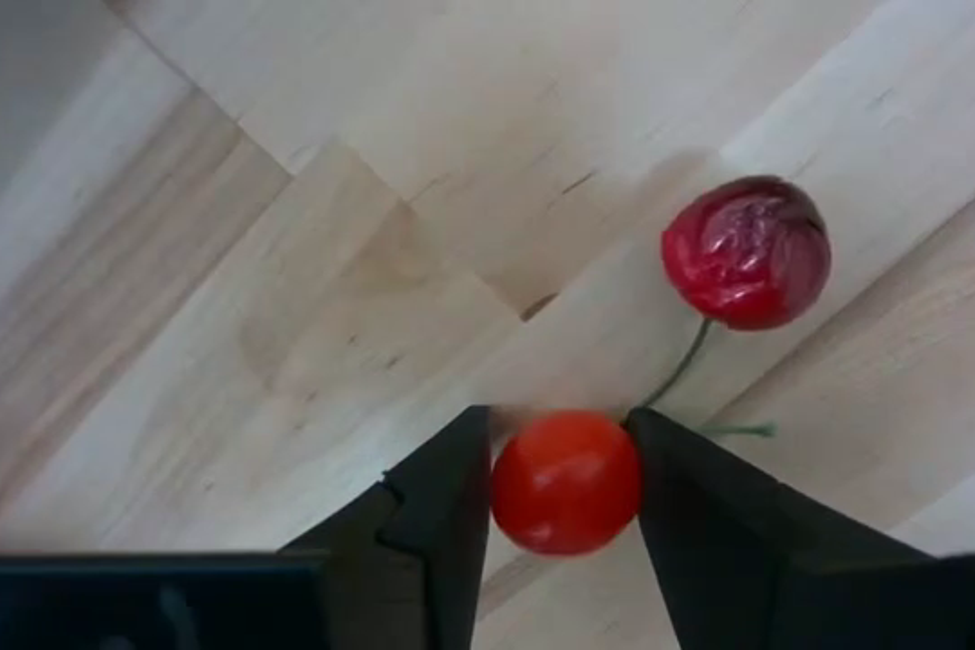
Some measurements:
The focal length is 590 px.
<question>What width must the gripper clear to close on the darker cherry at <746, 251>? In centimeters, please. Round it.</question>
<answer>2</answer>
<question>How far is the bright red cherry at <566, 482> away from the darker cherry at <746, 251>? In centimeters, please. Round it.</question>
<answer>4</answer>
